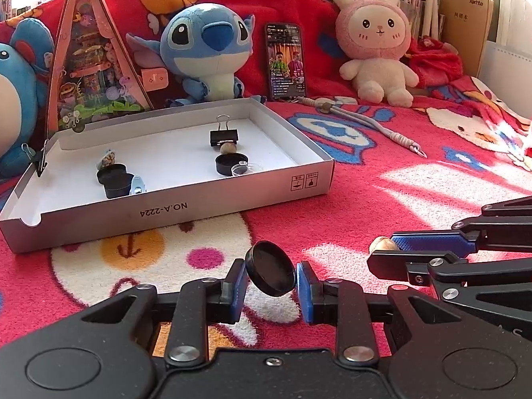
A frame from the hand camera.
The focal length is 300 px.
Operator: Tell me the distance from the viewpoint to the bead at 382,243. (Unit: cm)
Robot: 17.6 centimeters
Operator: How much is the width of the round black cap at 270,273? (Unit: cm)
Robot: 3.1 centimeters
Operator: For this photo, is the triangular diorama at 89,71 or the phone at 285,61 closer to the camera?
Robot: The triangular diorama
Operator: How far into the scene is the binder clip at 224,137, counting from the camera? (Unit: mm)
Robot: 340 millimeters
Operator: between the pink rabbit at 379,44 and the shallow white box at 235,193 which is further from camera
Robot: The pink rabbit
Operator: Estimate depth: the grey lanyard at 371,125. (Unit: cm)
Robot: 43.2 centimeters
